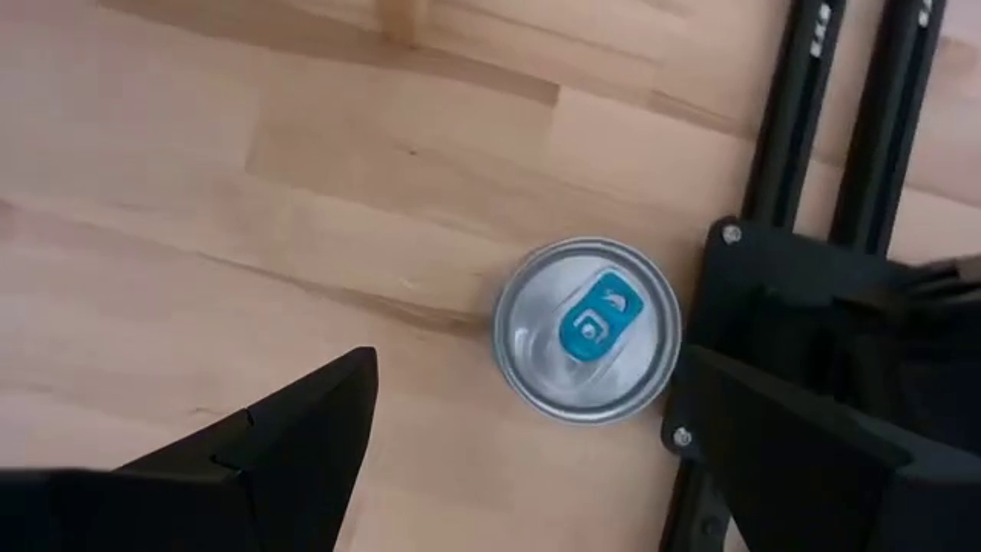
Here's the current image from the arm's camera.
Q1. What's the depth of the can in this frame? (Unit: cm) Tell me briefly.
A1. It's about 24.3 cm away.

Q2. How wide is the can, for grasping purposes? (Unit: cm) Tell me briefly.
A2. Around 9.5 cm across.

